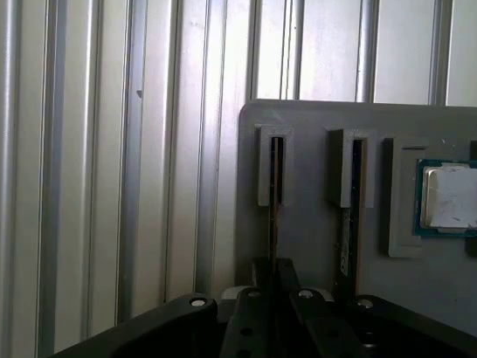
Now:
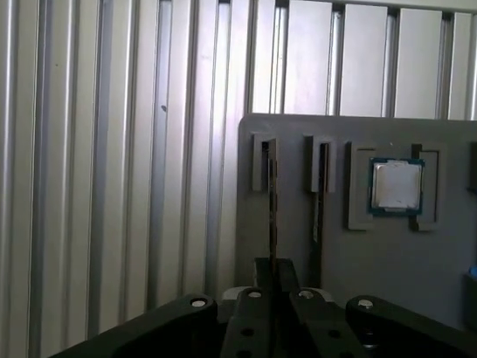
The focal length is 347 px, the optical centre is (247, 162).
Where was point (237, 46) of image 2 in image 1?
[236, 11]
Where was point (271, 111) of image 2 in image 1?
[282, 96]
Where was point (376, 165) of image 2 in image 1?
[427, 170]
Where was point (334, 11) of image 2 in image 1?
out of view
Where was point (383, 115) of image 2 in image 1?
[431, 102]
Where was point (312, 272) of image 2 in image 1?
hidden
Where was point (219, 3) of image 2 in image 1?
out of view
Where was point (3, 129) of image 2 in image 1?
out of view
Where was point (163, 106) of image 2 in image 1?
[138, 91]
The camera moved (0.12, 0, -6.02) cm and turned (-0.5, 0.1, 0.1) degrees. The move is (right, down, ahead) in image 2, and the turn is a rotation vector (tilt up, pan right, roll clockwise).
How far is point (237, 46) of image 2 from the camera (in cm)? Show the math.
Same point in image 1: (236, 11)
Lens distortion: small
Without the rotation = (236, 11) rotated by (0.5, -0.1, -0.1) degrees = (235, 7)
Parallax in y = 7 - 46 = -39 px
Pixels from centre = 7 - 162 = -155 px
Depth = (focal length * move down - pixels from centre * move ahead) / parallax = (347 * 0 - (-155) * (-6.02)) / (-39) = (0 - 933.1) / (-39) = -933.1 / (-39) = 23.9 cm
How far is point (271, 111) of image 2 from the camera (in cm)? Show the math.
Same point in image 1: (282, 96)
Lens distortion: small
Without the rotation = (282, 96) rotated by (0.5, -0.1, -0.1) degrees = (281, 93)
Parallax in y = 93 - 111 = -18 px
Pixels from centre = 93 - 162 = -69 px
Depth = (focal length * move down - pixels from centre * move ahead) / parallax = (347 * 0 - (-69) * (-6.02)) / (-18) = (0 - 415.38) / (-18) = -415.38 / (-18) = 23.1 cm
